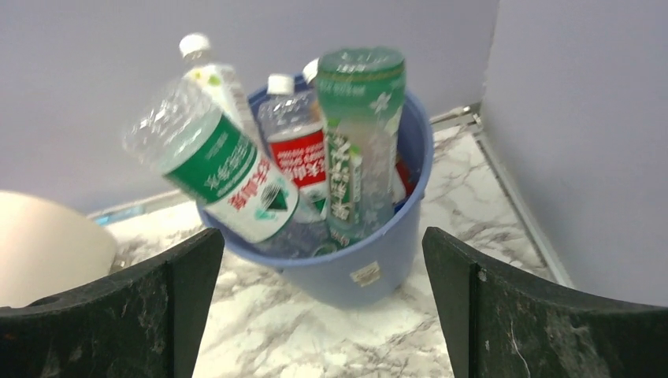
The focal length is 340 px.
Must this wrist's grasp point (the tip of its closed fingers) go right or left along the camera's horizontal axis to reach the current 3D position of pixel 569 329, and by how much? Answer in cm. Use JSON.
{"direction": "right", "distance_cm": 4.6}

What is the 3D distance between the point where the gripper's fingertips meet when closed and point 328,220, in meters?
0.17

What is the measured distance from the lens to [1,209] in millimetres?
464

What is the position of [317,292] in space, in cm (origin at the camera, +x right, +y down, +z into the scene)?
(-2.1, 11.6, 39.1)

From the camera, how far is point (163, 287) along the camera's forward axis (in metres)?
0.10

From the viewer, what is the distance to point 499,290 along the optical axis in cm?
8.1

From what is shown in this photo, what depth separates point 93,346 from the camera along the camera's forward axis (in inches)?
2.75

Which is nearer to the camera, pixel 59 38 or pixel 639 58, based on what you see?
pixel 639 58

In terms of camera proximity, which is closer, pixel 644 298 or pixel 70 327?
pixel 70 327

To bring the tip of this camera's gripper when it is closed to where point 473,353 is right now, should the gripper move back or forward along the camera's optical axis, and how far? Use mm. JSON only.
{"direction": "back", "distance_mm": 53}

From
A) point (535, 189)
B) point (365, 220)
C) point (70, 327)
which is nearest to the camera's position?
point (70, 327)

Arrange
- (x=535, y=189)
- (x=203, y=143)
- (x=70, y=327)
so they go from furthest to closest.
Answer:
(x=535, y=189) > (x=203, y=143) > (x=70, y=327)

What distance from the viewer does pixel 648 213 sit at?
34.1 cm

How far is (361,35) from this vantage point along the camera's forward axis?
51.8cm

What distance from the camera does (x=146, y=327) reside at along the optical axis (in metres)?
0.09

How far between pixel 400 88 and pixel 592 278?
41.4cm

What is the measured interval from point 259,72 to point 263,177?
0.34 metres

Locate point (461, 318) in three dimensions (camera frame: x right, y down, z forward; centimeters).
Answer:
(3.9, 3.9, 10.5)

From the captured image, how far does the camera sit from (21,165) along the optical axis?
1.988 feet

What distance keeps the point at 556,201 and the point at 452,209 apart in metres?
0.15

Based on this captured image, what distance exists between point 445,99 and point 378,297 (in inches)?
16.22

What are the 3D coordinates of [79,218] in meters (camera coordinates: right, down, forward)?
(-0.404, 0.043, 0.531)

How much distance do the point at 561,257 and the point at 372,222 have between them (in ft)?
1.22

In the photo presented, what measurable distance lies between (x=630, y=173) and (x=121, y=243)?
2.704 ft

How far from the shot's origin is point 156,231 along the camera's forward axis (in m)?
0.69

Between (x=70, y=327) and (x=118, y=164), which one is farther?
(x=118, y=164)

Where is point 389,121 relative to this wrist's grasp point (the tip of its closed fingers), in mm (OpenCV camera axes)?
(45, -68, 95)
